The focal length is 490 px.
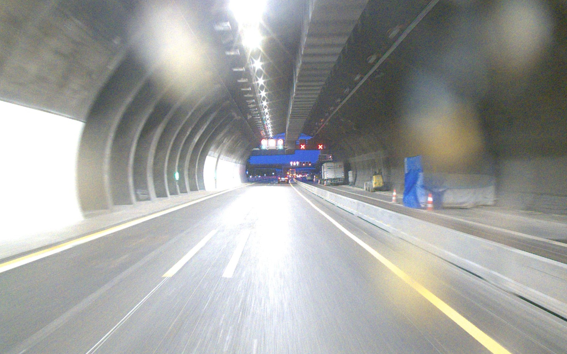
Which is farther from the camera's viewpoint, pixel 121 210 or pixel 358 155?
pixel 358 155

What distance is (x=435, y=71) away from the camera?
23.8m

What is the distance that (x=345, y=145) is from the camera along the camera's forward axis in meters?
65.1

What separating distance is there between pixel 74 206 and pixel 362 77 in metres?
21.0

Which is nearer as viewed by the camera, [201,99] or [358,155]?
[201,99]

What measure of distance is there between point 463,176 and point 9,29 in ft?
62.0

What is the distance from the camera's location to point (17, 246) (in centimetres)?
971

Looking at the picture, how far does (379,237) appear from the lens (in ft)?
40.4

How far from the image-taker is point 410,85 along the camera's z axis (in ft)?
92.2

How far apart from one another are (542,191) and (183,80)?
16.9m

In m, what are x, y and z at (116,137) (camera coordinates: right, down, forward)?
(-7.24, -1.62, 21.47)

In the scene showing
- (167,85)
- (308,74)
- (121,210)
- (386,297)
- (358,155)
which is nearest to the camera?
(386,297)

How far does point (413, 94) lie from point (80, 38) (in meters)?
20.8

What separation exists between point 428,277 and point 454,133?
22.1 meters

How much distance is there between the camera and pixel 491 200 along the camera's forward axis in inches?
896

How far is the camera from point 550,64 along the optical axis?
16.4 meters

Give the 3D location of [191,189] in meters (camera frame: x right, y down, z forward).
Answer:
(-7.27, 0.92, 39.26)

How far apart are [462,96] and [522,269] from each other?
19.1m

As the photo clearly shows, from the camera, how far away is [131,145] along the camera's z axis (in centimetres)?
2149

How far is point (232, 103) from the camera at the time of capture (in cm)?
3625

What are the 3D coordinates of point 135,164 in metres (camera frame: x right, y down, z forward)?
(-7.41, -0.60, 24.65)

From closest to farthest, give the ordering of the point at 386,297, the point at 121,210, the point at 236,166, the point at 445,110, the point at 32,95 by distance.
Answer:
1. the point at 386,297
2. the point at 32,95
3. the point at 121,210
4. the point at 445,110
5. the point at 236,166

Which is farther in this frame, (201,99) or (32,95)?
(201,99)
